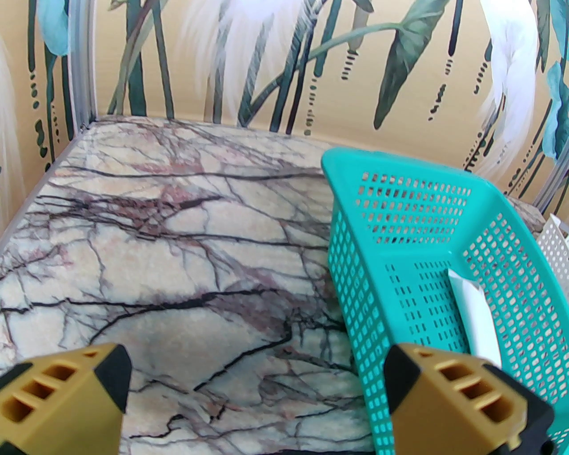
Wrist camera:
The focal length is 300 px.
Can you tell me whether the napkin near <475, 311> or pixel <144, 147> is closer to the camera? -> the napkin near <475, 311>
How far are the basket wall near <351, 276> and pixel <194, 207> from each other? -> 17.6 centimeters
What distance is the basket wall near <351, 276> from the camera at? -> 20.8 centimeters
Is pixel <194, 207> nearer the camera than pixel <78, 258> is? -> no
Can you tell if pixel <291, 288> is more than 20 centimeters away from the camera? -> yes
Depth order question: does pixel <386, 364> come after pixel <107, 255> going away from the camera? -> no
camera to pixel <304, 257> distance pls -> 28.5 centimeters
